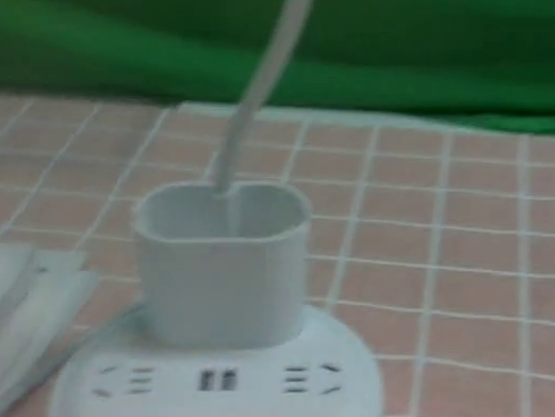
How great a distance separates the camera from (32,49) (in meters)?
0.67

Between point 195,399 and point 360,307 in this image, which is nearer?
point 195,399

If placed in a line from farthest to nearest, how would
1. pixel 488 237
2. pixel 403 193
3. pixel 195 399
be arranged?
pixel 403 193 → pixel 488 237 → pixel 195 399

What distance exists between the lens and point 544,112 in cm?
63.5

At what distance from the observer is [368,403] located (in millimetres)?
375

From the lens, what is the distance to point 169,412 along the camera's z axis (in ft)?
1.22

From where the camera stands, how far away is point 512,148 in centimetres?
60.4

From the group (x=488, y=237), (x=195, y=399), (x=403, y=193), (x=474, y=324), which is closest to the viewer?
(x=195, y=399)

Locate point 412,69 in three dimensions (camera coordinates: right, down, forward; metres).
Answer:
(0.090, -0.092, 0.646)

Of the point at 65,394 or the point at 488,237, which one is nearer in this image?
the point at 65,394

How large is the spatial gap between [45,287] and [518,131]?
317mm

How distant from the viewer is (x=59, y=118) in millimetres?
643

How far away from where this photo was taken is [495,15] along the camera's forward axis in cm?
61.8

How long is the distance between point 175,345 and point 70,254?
125 mm

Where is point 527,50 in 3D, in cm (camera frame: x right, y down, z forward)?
(16.3, -10.2, 62.7)

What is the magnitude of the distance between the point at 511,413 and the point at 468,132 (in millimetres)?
257

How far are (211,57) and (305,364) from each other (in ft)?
1.04

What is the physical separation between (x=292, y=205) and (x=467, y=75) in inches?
11.34

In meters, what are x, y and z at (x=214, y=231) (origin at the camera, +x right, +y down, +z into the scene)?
(-0.026, 0.010, 0.396)

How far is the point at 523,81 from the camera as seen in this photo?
63.6cm

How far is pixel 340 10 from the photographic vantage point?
634 mm

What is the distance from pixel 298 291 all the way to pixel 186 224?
0.05 metres

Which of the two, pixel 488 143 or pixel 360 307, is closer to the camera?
pixel 360 307
